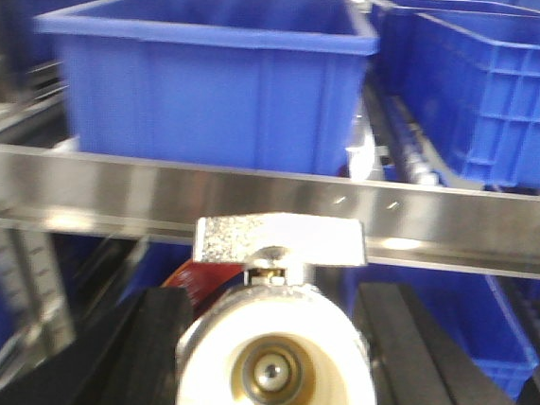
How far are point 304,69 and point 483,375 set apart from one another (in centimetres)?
42.8

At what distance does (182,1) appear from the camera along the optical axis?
2.912ft

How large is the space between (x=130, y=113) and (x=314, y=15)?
53.0 centimetres

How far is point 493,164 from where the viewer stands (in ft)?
1.592

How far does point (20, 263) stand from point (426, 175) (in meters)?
0.613

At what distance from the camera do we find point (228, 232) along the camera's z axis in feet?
0.332

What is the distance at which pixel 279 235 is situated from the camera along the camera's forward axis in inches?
3.97

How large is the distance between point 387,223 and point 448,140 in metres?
0.142

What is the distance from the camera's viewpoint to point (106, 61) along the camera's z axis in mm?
491

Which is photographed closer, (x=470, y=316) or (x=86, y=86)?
(x=86, y=86)

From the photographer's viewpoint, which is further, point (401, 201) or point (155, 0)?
point (155, 0)

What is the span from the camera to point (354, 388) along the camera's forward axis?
88 millimetres

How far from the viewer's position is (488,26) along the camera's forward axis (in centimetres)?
98.3

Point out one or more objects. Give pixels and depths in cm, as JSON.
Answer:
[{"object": "silver handle", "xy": [280, 239], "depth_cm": 10.0}, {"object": "valve", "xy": [273, 378], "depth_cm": 10.3}]

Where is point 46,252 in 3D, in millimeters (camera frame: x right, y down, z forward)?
(-339, 75, 690)

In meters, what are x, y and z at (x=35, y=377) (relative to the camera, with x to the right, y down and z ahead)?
(-0.037, 0.027, 0.072)

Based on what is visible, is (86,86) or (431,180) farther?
(431,180)

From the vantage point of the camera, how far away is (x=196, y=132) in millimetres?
476
